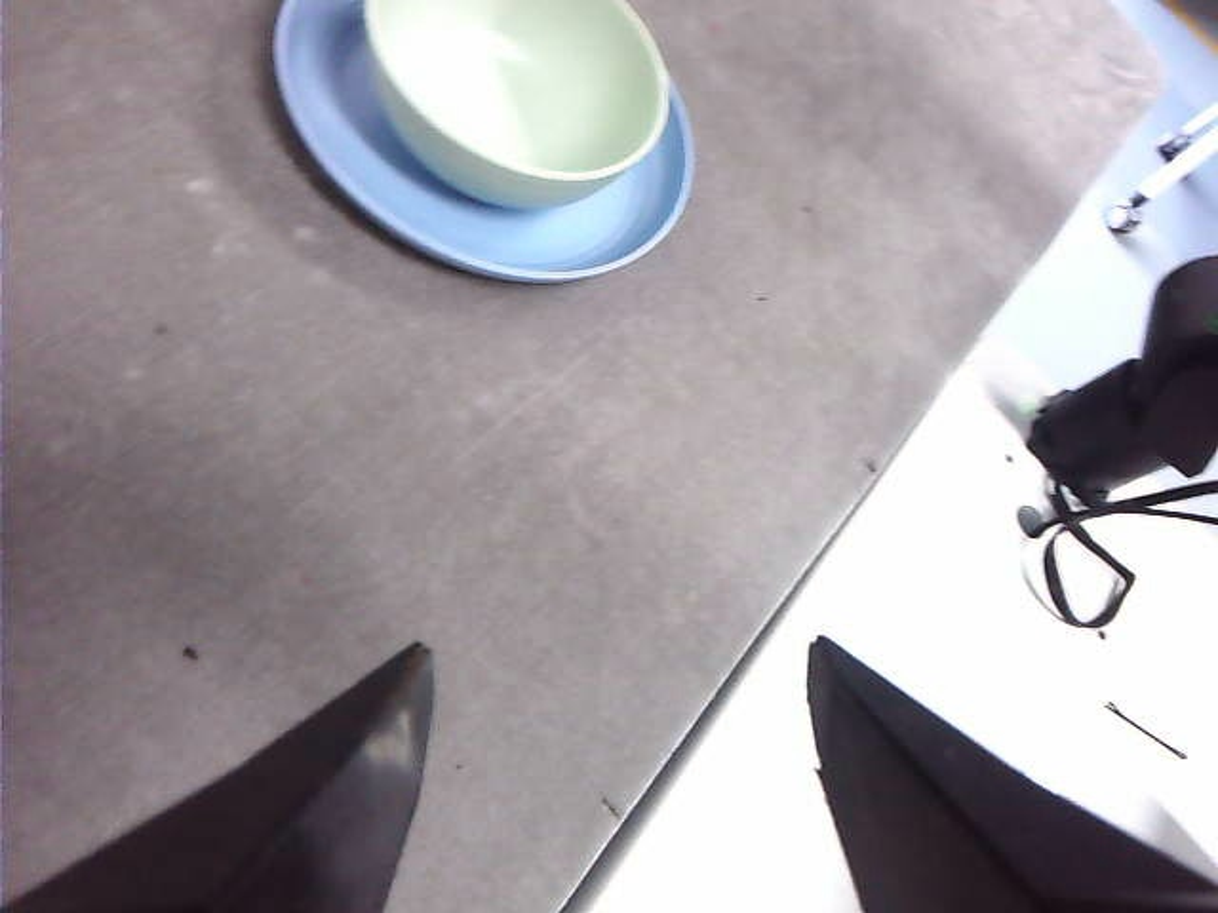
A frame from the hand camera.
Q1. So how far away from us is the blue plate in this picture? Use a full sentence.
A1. The blue plate appears at a camera distance of 39.2 centimetres.

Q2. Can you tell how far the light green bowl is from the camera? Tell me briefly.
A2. The depth at the light green bowl is 44.4 centimetres.

